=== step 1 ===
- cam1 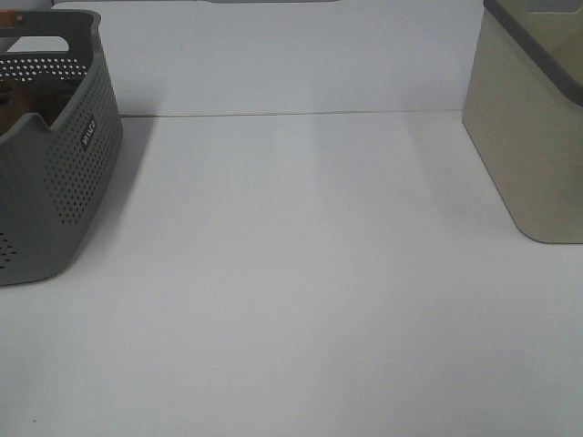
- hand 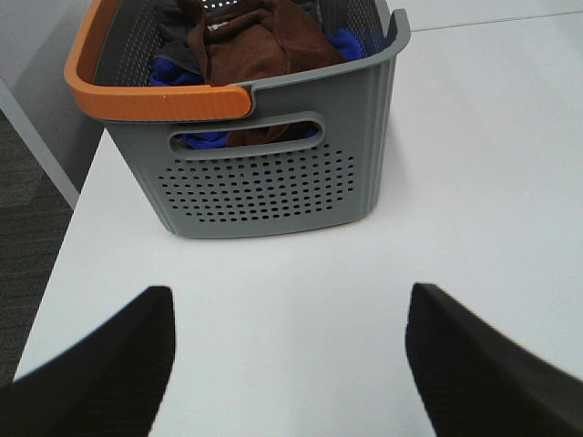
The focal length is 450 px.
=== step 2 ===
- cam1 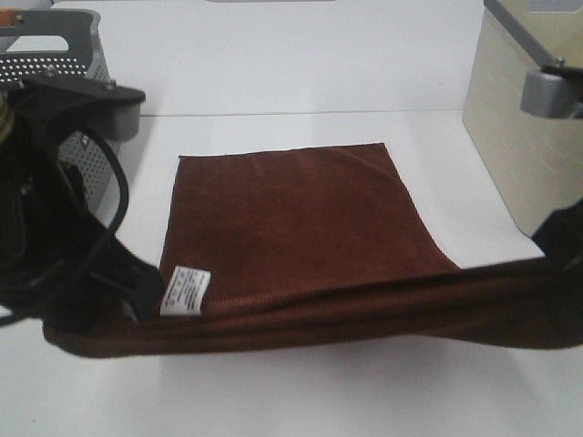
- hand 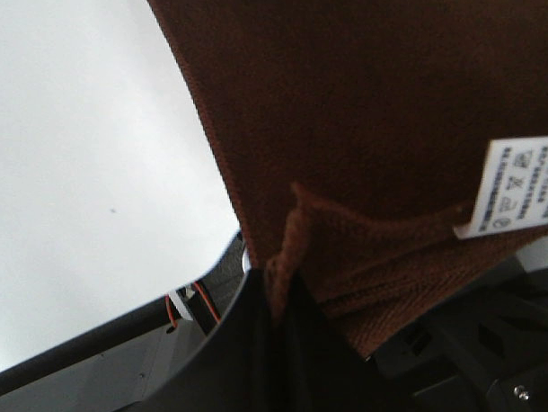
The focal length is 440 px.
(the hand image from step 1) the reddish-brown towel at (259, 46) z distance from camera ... 47.3 centimetres
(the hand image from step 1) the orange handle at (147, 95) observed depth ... 31.8 centimetres
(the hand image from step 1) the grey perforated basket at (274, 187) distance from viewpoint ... 39.7 centimetres
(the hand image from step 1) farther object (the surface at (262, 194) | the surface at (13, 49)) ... the surface at (13, 49)
